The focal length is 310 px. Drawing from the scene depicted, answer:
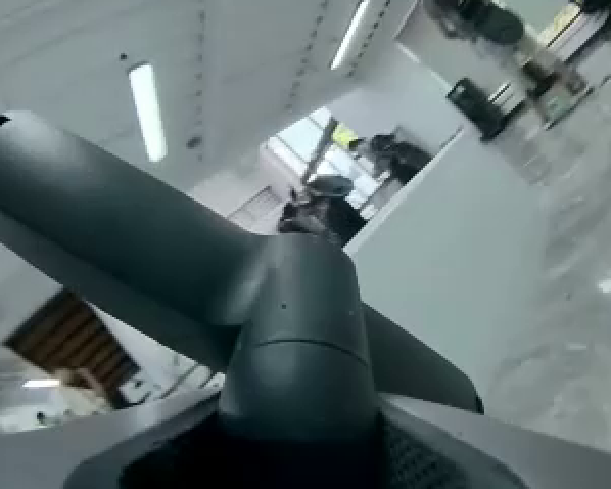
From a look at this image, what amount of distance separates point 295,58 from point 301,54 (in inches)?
4.69

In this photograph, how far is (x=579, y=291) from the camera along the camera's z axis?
28.79 inches

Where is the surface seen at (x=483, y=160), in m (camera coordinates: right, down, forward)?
(0.724, -0.339, 1.134)

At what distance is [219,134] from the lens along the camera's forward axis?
383.8cm

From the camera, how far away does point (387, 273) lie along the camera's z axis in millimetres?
811

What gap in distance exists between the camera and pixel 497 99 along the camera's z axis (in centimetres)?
441.3

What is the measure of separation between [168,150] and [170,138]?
196 millimetres

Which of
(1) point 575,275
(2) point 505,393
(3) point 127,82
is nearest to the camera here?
(2) point 505,393

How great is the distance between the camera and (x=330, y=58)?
4378 millimetres

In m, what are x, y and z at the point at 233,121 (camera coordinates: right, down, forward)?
(-1.014, -1.743, 4.136)

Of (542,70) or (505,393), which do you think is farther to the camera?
(542,70)

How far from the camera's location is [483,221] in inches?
39.27

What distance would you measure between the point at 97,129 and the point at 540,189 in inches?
137.91

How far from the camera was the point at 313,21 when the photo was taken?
3.53 metres

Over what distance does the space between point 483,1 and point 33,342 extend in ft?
21.18

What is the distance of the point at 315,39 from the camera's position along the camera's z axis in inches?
152.76

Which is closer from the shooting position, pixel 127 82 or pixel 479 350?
pixel 479 350

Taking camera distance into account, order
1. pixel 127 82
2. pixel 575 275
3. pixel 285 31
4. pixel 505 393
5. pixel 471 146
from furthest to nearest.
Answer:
pixel 285 31
pixel 127 82
pixel 471 146
pixel 575 275
pixel 505 393

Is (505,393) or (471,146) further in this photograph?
(471,146)

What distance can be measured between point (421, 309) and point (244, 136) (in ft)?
14.39

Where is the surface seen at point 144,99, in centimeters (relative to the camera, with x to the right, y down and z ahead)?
(-134.7, -121.0, 225.2)

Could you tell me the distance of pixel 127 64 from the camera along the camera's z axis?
2167 millimetres

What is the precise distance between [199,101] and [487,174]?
3.23m
